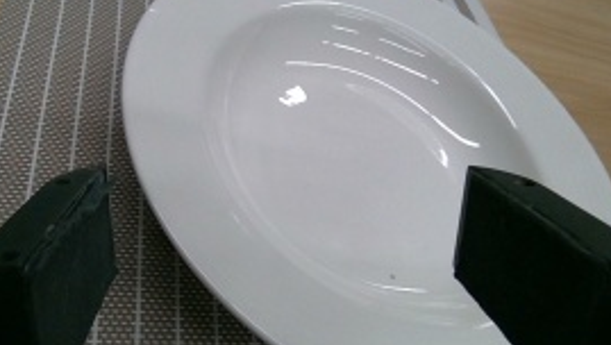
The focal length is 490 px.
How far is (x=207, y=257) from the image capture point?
5.21 inches

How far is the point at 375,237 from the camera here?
0.681ft

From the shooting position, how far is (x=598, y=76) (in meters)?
0.376

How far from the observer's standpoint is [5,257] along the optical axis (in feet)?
0.197

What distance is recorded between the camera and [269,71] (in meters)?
0.219

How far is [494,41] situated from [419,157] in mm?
76

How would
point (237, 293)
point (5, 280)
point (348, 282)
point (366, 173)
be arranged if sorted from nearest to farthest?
point (5, 280) → point (237, 293) → point (348, 282) → point (366, 173)

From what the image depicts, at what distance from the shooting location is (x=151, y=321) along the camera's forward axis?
0.494 feet

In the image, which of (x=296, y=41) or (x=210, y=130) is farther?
(x=296, y=41)

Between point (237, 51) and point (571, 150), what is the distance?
15.7cm

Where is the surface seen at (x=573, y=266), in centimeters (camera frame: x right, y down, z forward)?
(3.8, 1.3, 7.5)

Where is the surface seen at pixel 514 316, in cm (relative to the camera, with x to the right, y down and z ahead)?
(3.5, 2.4, 8.8)

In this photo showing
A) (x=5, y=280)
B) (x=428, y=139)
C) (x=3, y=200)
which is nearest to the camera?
(x=5, y=280)

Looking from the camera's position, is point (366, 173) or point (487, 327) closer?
point (487, 327)

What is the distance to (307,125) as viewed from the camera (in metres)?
0.222

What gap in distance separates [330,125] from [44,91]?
123 mm

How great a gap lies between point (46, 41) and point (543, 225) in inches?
7.61

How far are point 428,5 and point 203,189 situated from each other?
17.3 cm

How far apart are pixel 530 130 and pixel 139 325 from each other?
0.192 m

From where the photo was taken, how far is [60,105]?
7.05 inches

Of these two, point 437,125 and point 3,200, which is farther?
point 437,125

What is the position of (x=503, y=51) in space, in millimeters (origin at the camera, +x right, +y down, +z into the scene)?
(99, -62, 263)

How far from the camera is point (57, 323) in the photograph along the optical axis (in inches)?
2.67
